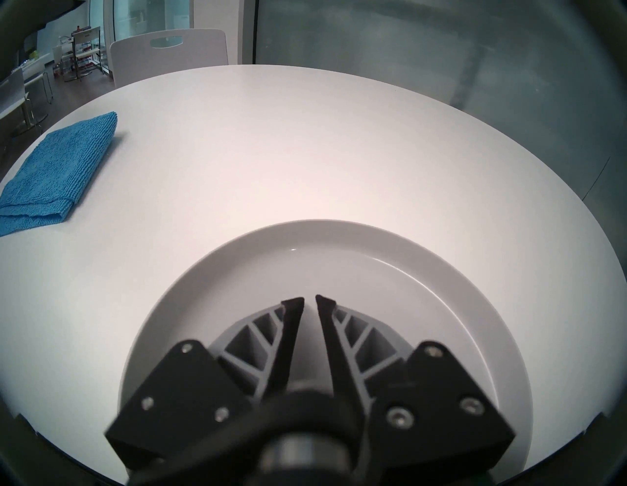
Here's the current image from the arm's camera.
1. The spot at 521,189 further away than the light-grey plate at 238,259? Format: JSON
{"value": true}
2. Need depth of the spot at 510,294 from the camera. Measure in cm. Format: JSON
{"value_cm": 16}
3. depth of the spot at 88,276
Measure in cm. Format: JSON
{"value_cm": 12}
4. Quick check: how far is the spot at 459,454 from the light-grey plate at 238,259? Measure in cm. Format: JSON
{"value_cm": 13}
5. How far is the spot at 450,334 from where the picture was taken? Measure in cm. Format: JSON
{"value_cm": 13}
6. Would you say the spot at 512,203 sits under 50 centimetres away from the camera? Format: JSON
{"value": true}
